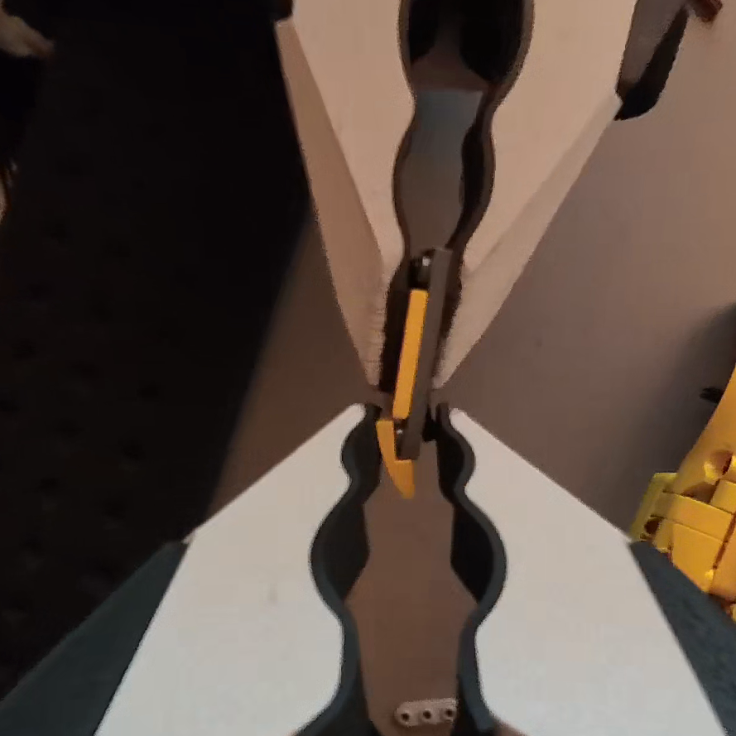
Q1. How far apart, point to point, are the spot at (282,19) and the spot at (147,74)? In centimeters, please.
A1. It comes to 14.7 centimeters.

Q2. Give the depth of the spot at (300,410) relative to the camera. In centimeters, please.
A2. Its depth is about 25.1 centimeters.

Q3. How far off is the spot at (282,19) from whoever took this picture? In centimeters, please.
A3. That's 12.6 centimeters.

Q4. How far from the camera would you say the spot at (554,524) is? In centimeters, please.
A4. Roughly 9.4 centimeters from the viewpoint.

